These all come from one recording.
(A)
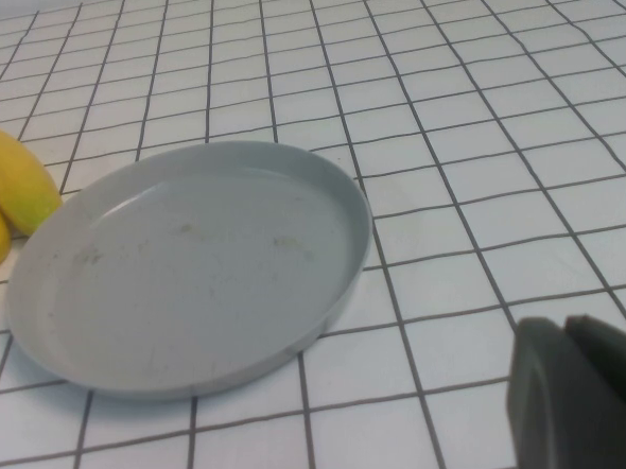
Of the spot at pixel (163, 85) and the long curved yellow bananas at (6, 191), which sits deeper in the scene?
the spot at pixel (163, 85)
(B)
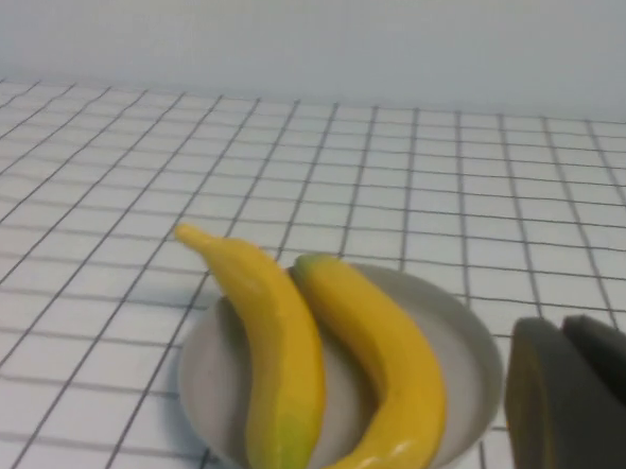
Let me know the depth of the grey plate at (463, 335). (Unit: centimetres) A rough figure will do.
40cm
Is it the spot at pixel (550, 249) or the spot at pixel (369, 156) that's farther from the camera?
the spot at pixel (369, 156)
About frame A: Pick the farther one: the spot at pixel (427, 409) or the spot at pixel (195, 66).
the spot at pixel (195, 66)
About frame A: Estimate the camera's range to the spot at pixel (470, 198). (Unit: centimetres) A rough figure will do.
36cm
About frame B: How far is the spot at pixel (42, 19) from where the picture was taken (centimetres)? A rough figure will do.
78cm
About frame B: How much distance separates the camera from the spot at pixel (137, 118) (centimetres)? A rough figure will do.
75cm
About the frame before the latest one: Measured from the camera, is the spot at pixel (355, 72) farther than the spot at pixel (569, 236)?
yep
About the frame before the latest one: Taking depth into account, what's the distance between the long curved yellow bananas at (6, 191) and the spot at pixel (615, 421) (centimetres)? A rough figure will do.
38cm
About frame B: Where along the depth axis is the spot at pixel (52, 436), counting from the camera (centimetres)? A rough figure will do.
35cm
